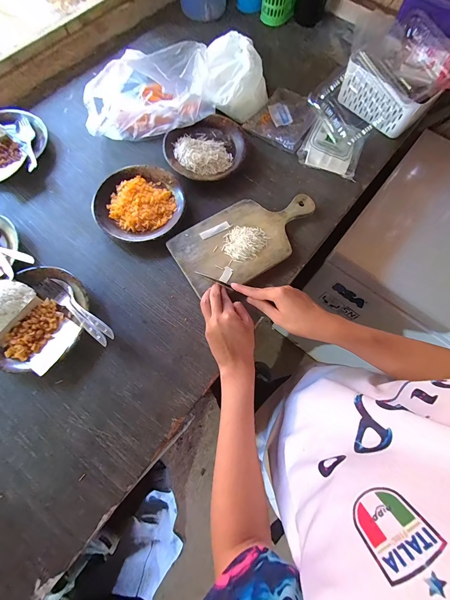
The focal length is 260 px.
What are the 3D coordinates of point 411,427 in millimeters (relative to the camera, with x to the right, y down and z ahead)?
(168, 115, 235)

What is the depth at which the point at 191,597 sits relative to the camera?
3.737 ft

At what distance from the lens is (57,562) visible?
37.4cm

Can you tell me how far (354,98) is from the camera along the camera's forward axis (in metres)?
0.645

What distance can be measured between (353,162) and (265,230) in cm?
28.3

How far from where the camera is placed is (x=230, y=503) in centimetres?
33.8

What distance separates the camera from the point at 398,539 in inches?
6.71

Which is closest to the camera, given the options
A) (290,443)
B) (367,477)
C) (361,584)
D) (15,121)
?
(361,584)

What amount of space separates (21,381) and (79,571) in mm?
884

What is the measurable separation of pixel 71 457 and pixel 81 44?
3.166ft

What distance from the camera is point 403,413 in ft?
0.822

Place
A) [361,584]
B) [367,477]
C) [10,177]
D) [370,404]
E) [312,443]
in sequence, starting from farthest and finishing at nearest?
[10,177]
[312,443]
[370,404]
[367,477]
[361,584]

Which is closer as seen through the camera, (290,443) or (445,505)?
(445,505)

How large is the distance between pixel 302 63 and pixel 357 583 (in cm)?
106.8

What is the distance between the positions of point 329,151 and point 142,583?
3.482 ft

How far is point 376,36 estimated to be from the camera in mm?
682

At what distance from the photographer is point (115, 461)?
41.7 cm

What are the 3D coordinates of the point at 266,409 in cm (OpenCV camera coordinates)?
(8.6, 22.8, 54.5)

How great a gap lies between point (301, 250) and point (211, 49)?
505 millimetres

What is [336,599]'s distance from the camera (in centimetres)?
16.6

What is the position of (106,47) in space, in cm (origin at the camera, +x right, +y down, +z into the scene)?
(-32.6, -69.6, 72.0)

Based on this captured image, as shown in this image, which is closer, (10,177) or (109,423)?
(109,423)

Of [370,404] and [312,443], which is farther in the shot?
[312,443]
